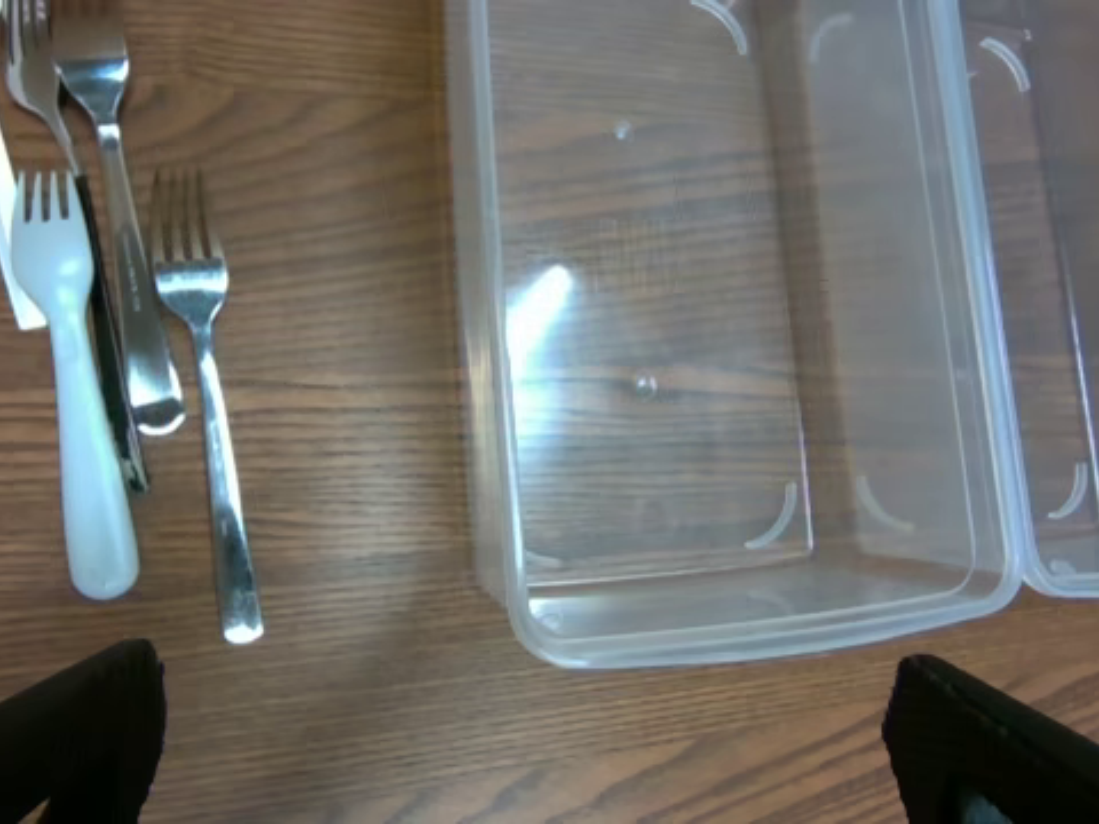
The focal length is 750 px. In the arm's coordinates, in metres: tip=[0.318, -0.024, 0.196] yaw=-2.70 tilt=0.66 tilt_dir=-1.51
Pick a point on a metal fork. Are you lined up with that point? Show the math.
Metal fork: pixel (30, 69)
Spot straight below the gripper: (378, 577)
Offset right in the image ~ -0.135 m
Offset up in the image ~ 0.187 m
Image right, in the arm's axes = (cos(yaw), sin(yaw)) = (cos(-2.70), sin(-2.70)) = (-0.904, -0.427)
Image up, in the arm's axes = (-sin(yaw), cos(yaw)) = (0.427, -0.904)
Move = offset right * image right + offset up * image up = -0.135 * (-0.904, -0.427) + 0.187 * (0.427, -0.904) = (0.202, -0.111) m
New position = tip + move = (0.318, -0.024) + (0.202, -0.111) = (0.520, -0.135) m
Distance to move = sqrt(0.202**2 + (-0.111)**2) = 0.230 m
Lined up (within 0.02 m)? 0.230 >= 0.02, so no
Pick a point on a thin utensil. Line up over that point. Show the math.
Thin utensil: pixel (51, 236)
Spot straight below the gripper: (378, 577)
Offset right in the image ~ -0.122 m
Offset up in the image ~ 0.122 m
Image right, in the arm's axes = (cos(yaw), sin(yaw)) = (cos(-2.70), sin(-2.70)) = (-0.904, -0.427)
Image up, in the arm's axes = (-sin(yaw), cos(yaw)) = (0.427, -0.904)
Move = offset right * image right + offset up * image up = -0.122 * (-0.904, -0.427) + 0.122 * (0.427, -0.904) = (0.162, -0.058) m
New position = tip + move = (0.318, -0.024) + (0.162, -0.058) = (0.480, -0.082) m
Distance to move = sqrt(0.162**2 + (-0.058)**2) = 0.172 m
Lined up to begin with (within 0.02 m)? 0.172 >= 0.02, so no
